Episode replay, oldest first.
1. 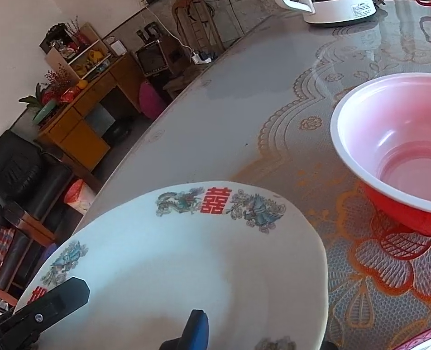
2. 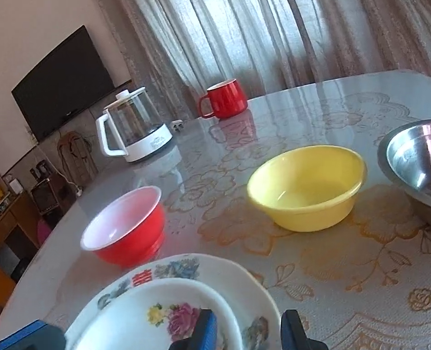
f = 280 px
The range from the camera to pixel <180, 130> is 30.7 inches.
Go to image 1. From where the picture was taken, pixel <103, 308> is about 6.1 inches away.
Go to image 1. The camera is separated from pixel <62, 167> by 85.4 inches.
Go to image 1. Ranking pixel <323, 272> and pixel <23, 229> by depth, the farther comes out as pixel <23, 229>.
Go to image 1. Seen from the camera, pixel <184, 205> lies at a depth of 7.2 inches.
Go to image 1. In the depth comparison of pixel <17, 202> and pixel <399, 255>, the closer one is pixel <399, 255>.
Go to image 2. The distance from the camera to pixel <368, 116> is 16.5 inches.
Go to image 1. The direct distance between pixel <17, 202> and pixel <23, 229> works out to 12.9 inches.
